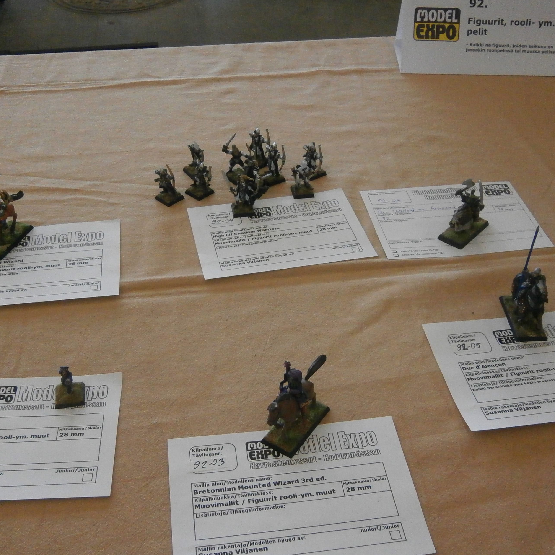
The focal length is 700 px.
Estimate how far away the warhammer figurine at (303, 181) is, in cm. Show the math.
Edge pixels: (302, 164), (302, 198)
Physical size ≈ 3.3 cm
Size in pixels = 198 - 164 = 34 px
Distance from the camera = focal length · physical size / size in pixels = 700 · 3.3 / 34 = 67.9 cm
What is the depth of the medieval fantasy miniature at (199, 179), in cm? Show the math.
Edge pixels: (209, 167), (195, 199)
Physical size ≈ 3.2 cm
Size in pixels = √((209 - 195)² + (199 - 167)²) = 35 px
Distance from the camera = focal length · physical size / size in pixels = 700 · 3.2 / 35 = 64.0 cm
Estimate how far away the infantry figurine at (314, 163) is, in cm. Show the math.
Edge pixels: (311, 142), (317, 178)
Physical size ≈ 3.6 cm
Size in pixels = √((317 - 311)² + (178 - 142)²) = 36 px
Distance from the camera = focal length · physical size / size in pixels = 700 · 3.6 / 36 = 70.0 cm
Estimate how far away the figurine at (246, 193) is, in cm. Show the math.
Edge pixels: (243, 173), (246, 216)
Physical size ≈ 3.8 cm
Size in pixels = √((246 - 243)² + (216 - 173)²) = 43 px
Distance from the camera = focal length · physical size / size in pixels = 700 · 3.8 / 43 = 61.9 cm
